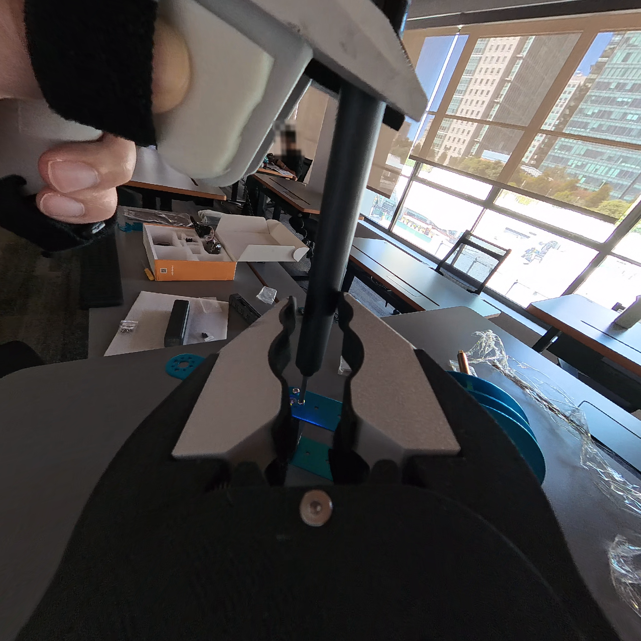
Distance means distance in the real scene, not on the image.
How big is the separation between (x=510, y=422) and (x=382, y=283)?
1.631 meters

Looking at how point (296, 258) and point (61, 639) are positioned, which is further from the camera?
point (296, 258)

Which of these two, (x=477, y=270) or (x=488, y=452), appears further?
(x=477, y=270)

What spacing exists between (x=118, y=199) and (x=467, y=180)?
368.3 centimetres

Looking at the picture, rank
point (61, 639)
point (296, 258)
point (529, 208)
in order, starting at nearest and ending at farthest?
point (61, 639) → point (296, 258) → point (529, 208)

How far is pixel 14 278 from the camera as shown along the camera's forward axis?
5.765 feet

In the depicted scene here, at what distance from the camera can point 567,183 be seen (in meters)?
2.640

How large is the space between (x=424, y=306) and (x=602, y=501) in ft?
4.377

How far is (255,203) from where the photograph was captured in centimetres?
380.0

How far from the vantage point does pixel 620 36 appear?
223.8cm

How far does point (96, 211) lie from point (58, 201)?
0.012 m

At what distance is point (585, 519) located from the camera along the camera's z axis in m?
0.260

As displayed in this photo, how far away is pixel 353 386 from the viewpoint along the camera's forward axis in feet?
0.265

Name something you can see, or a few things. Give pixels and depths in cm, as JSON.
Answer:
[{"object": "blue metal plate", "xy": [319, 412], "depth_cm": 18.5}, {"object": "blue disc", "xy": [184, 364], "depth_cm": 20.8}, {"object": "white foam sheet", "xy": [149, 333], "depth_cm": 75.8}, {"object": "small screw", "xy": [301, 401], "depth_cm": 18.9}, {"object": "dark table", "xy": [86, 399], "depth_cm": 21.9}, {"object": "open orange box", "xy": [194, 258], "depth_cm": 104.0}]

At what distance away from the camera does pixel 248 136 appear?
8.1cm

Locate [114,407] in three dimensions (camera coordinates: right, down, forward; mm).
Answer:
(-169, 71, 220)

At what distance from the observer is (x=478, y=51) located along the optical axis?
3.068m

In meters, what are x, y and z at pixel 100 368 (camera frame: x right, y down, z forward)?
(-0.200, 0.044, 0.245)
